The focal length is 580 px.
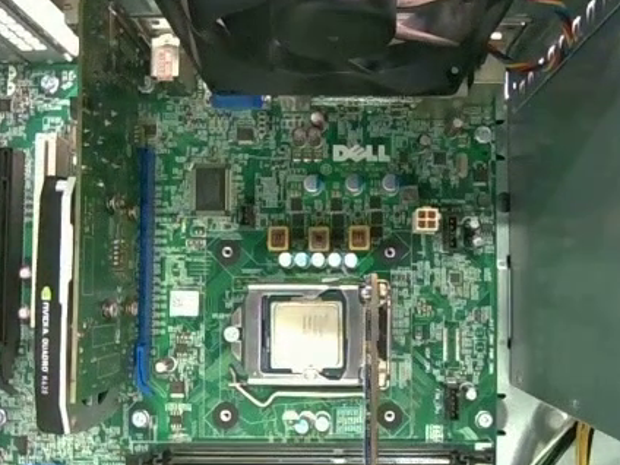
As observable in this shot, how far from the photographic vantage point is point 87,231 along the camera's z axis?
0.207 metres

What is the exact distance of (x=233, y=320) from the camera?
0.872 feet

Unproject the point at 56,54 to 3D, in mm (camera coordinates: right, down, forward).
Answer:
(-116, -81, 277)

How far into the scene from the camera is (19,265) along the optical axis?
0.871 ft

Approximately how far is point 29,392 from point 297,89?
0.183 m

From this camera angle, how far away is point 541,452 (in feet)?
0.813

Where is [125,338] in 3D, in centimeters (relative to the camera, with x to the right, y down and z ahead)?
(-7.7, 4.4, 24.1)

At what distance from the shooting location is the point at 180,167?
0.907ft

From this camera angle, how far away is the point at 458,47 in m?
0.194

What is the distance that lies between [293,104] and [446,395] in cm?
15.3

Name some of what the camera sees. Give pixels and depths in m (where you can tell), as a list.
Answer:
- black fan [323,8]: 0.163 m
- ram [369,360]
- green motherboard [250,212]: 0.269 m
- processor socket [303,334]: 0.260 m

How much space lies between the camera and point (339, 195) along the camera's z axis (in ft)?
0.893

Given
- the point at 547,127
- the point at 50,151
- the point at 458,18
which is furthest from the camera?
the point at 50,151

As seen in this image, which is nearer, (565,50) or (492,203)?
(565,50)

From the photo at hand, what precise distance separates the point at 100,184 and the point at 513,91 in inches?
7.36

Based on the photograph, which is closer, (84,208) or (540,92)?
(84,208)

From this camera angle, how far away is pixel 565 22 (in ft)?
0.648

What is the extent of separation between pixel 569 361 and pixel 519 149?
0.343 ft
